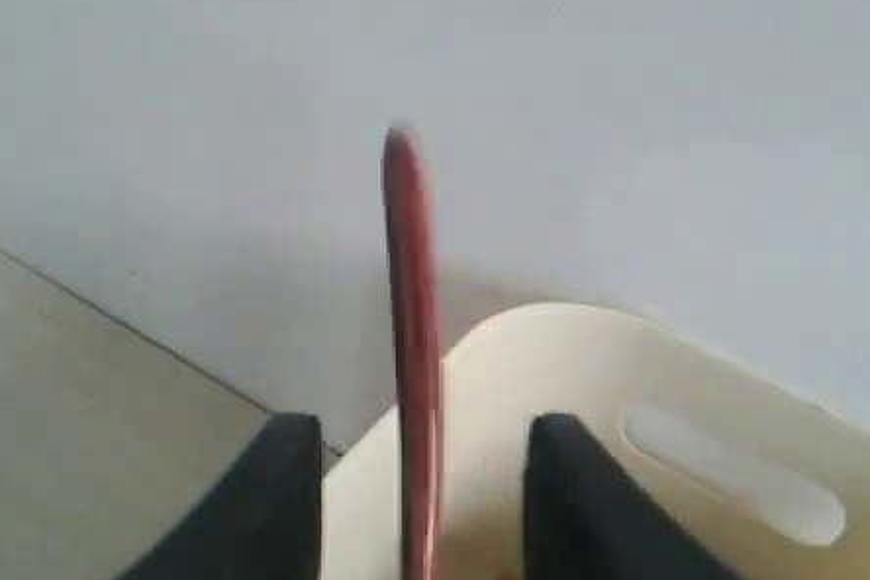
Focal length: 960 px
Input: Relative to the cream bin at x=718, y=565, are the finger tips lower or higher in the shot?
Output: higher
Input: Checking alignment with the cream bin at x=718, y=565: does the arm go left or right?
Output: right
